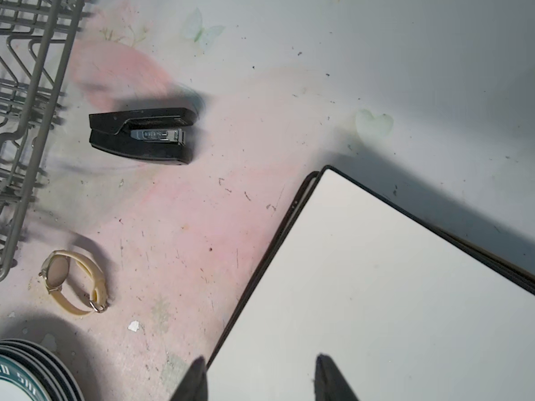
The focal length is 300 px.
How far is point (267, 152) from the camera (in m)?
0.292
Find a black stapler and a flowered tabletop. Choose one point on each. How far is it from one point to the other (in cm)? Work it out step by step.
Black stapler: at (142, 137), depth ≈ 29.4 cm
Flowered tabletop: at (333, 58), depth ≈ 28.9 cm
Gap in the image plane ≈ 19.7 cm
Depth gap = 29.4 - 28.9 = 0.5 cm
Straight-line distance = sqrt(gap in the image plane^2 + depth gap^2) = sqrt(19.7^2 + 0.5^2) = 19.7 cm
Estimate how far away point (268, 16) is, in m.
0.305
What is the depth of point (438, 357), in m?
0.222
